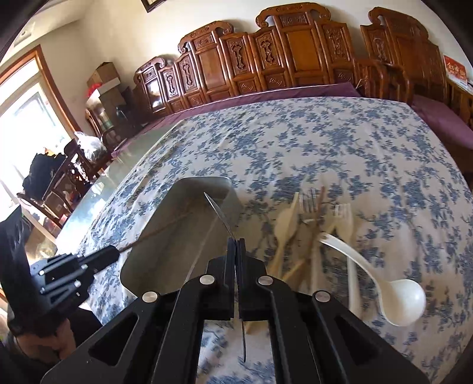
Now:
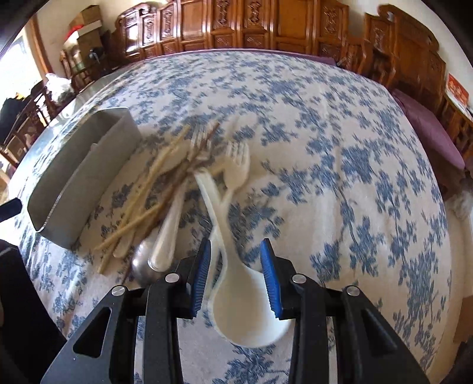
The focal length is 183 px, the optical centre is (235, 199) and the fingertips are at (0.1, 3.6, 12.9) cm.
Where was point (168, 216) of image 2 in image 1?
[313, 271]
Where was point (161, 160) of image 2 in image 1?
[288, 227]
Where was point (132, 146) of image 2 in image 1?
[238, 214]
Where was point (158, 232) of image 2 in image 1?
[308, 284]
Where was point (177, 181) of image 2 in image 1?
[308, 242]
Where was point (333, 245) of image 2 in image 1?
[414, 260]
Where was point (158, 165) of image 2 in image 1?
[287, 232]
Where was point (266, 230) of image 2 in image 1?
[376, 263]
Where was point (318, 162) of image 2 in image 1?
[392, 203]
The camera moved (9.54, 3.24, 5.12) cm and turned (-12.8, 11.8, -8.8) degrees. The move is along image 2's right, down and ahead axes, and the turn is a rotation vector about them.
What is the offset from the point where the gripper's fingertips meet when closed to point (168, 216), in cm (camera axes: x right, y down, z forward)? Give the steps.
Same point in image 1: (313, 271)
Lens distortion: too large to triangulate
Estimated depth ≈ 15.5 cm
Right of the camera ≈ -6.0 cm
Down from the camera ≈ 1.5 cm
From the fingertips = (right, down, depth) − fingertips = (-6.0, 1.5, 15.5) − (0.1, 3.6, 12.9) = (-6.1, -2.1, 2.6) cm
Is that point where the fingertips would close? no
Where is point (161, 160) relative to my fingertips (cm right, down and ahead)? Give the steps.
Same point in image 1: (288, 227)
Lens distortion: too large to triangulate
Estimated depth ≈ 19.2 cm
Right of the camera ≈ -8.4 cm
Down from the camera ≈ -4.5 cm
From the fingertips = (right, down, depth) − fingertips = (-8.4, -4.5, 19.2) − (0.1, 3.6, 12.9) = (-8.5, -8.1, 6.3) cm
Is that point where the fingertips would close? no
